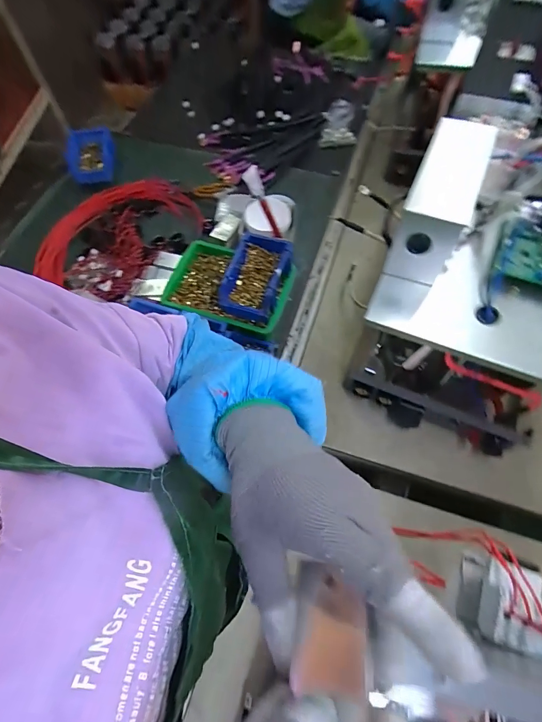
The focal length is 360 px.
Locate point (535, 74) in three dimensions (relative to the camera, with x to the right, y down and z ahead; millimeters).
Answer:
(415, -450, 583)

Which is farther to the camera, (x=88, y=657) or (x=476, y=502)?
(x=476, y=502)

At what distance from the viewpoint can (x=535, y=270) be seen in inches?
18.30

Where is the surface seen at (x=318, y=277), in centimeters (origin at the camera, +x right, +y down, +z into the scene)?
(11.5, -20.2, 88.6)

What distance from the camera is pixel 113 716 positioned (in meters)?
0.19

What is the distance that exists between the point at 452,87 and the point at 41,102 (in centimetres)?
186.4

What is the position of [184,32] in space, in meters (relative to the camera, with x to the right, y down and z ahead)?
(-0.448, -1.691, 1.891)

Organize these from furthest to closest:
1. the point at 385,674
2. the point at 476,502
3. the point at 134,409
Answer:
the point at 476,502, the point at 134,409, the point at 385,674

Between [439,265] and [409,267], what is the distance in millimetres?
36

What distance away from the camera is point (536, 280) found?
0.47 meters

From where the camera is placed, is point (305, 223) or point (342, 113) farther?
point (342, 113)

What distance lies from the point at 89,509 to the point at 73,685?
0.08 meters

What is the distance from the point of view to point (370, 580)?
5.89 inches

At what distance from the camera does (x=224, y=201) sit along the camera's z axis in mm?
913

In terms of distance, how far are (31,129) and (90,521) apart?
2.33 metres

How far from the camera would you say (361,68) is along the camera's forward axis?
3.814ft

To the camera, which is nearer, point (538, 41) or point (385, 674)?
point (385, 674)

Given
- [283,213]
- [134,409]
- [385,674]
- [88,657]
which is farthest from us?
[283,213]

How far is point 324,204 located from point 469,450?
78.4cm

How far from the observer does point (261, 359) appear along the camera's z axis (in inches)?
10.35

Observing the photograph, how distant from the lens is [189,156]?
41.18 inches

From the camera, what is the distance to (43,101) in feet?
5.70

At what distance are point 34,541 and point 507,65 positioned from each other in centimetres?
103.9
